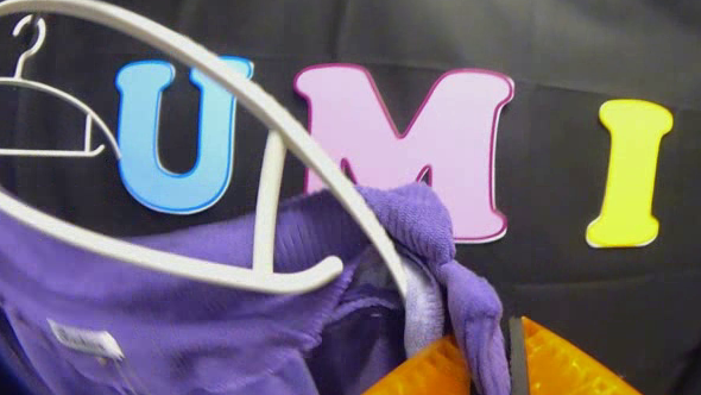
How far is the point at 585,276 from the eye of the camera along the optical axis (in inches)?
22.14

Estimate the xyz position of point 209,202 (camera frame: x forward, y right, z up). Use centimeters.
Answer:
(63.6, -25.0, -1.7)

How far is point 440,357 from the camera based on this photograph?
0.114 m

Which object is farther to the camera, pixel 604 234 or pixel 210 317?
pixel 604 234

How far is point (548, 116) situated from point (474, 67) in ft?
0.500

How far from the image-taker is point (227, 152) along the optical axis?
622mm

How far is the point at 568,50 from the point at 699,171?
1.265 ft

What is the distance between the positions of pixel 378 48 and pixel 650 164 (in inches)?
21.00

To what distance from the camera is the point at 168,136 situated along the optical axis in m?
0.641

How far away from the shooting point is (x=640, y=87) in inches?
19.46

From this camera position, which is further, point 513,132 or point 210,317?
point 513,132

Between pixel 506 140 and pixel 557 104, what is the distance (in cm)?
11.5

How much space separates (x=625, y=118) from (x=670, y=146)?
4.81 inches

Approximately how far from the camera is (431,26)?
1.812 feet

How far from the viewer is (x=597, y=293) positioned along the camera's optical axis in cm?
56.3

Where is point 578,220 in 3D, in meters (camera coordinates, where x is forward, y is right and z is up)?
(0.551, 0.372, -0.054)

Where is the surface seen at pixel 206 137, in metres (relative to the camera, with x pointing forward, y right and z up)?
(0.627, -0.259, 0.104)

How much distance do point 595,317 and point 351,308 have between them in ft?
2.059

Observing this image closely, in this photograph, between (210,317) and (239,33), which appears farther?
(239,33)

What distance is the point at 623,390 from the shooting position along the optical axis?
0.070 metres

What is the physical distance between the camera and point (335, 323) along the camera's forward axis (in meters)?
0.171
